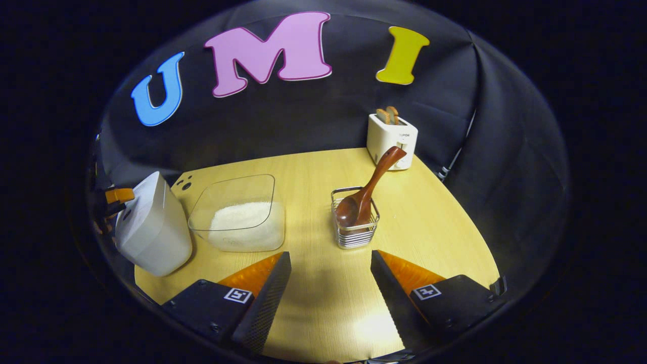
How far is the white toaster at pixel 391,139 from where the picture was taken?
a. 85 centimeters
b. 164 centimeters
c. 44 centimeters
d. 316 centimeters
-> c
depth of the wooden spoon at pixel 369,186
a. 104 centimeters
b. 28 centimeters
c. 54 centimeters
-> b
Determine the distance from the wooden table at pixel 314,167 to the wooden spoon at pixel 369,186.
a. 32 centimeters
b. 20 centimeters
-> a
Range to the wooden table at pixel 314,167?
a. 57 centimeters
b. 108 centimeters
-> a
Depth estimate for the spot at pixel 411,132, please.
a. 183 centimeters
b. 89 centimeters
c. 43 centimeters
d. 21 centimeters
-> c
